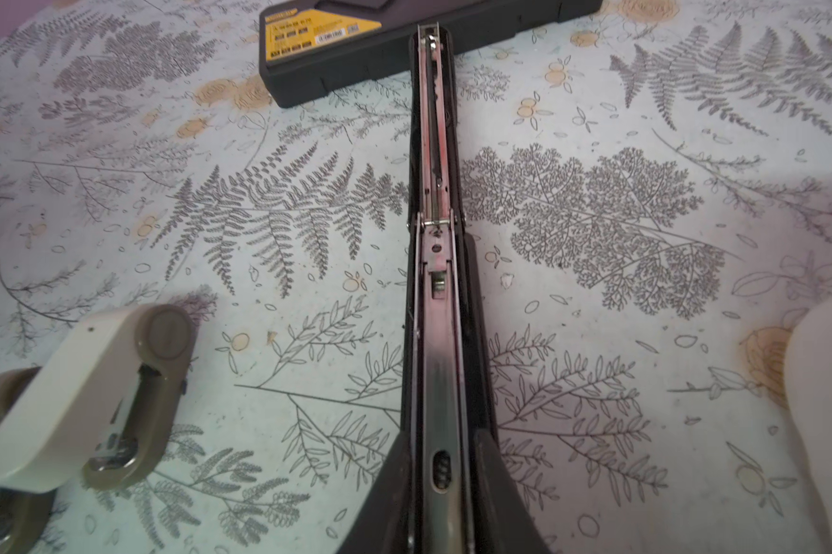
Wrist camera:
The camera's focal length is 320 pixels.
Is the yellow label @ (297, 32) sitting left or right of the cream stapler @ (84, 413) in the photo?

right

In the camera image, which side of the black case @ (484, 16) is the hand on: right or left?

left

quick depth q: does the black case @ (484, 16) need to go farther from the cam or closer to the cam to get to the cream stapler @ (84, 413)?

closer

can you tell me if the cream stapler @ (84, 413) is down or up from the yellow label @ (297, 32) in the picture?

down

Which way in the image, up or down, should the robot move the cream stapler @ (84, 413) to put it at the black case @ (484, 16)?

up

The yellow label @ (297, 32) is the goal; which way does the cream stapler @ (84, 413) move relative to the camera: farther or closer?

farther

